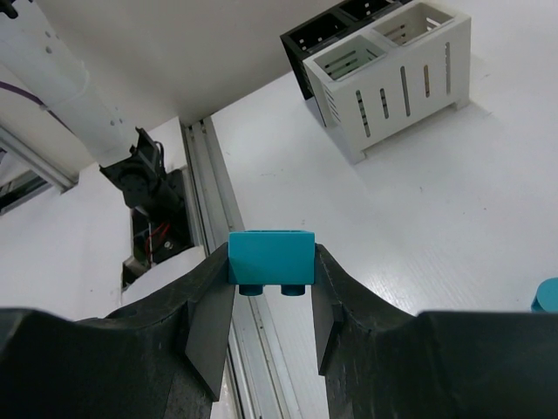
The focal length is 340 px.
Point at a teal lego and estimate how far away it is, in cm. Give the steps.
Position in the image: (271, 257)
Endpoints: (271, 230), (271, 285)
Apparent size = 285 - 230 = 55 px
Actual size ≈ 1.9 cm
Distance = focal length · actual size / apparent size = 340 · 1.9 / 55 = 11.7 cm
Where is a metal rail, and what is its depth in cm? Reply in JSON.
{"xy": [209, 175], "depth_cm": 62.4}
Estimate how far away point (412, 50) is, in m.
0.409
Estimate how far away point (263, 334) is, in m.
0.403
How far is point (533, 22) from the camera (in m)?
0.552
